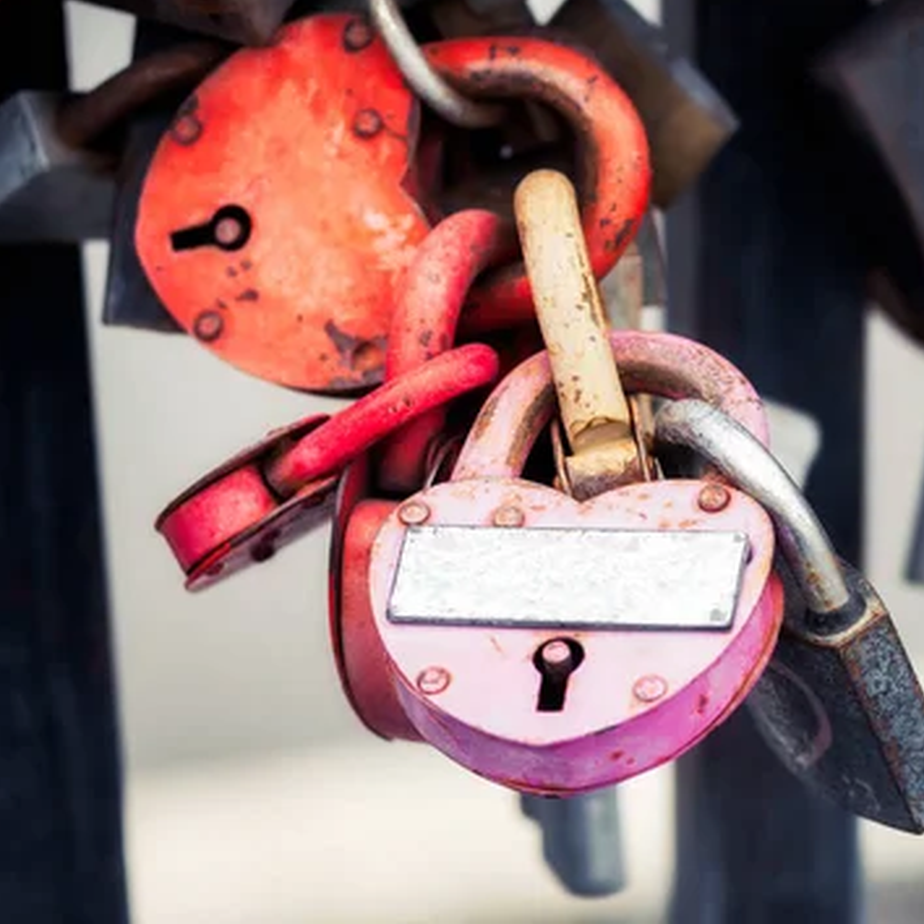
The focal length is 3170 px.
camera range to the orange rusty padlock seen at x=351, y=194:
573 mm
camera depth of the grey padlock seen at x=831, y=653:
513 mm
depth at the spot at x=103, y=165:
615 mm
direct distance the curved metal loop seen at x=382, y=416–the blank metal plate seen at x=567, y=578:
54 mm
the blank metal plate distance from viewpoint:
478 mm
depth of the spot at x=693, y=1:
730 mm
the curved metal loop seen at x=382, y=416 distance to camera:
514 mm
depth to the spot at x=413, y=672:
472 mm
